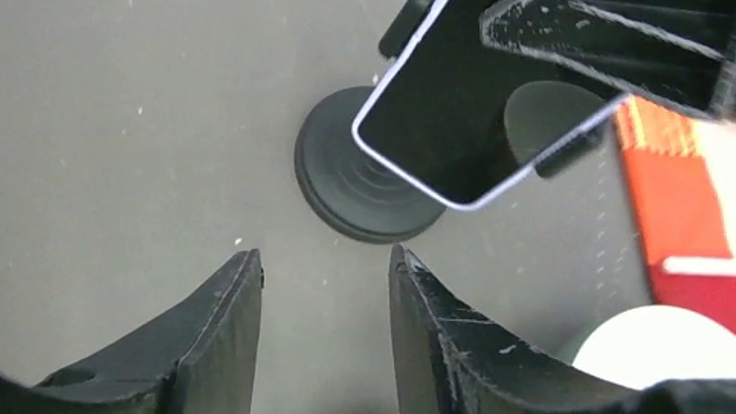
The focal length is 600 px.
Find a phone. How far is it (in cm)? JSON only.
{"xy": [428, 121], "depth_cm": 27.3}
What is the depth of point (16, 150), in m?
0.361
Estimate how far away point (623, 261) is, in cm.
44.0
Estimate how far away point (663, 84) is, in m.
0.183
